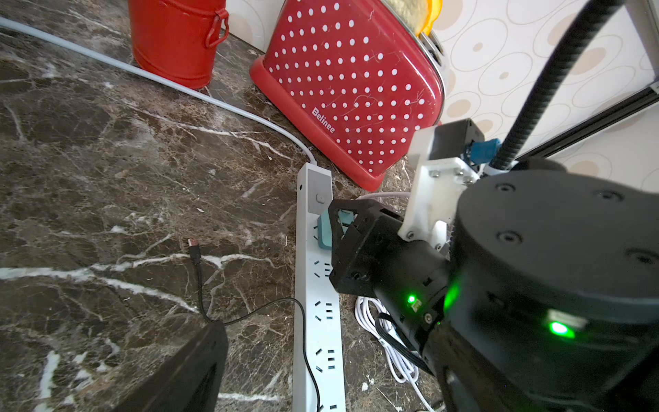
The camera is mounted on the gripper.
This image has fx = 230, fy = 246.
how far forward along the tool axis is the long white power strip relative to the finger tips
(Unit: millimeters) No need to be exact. 122 mm
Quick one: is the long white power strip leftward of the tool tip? yes
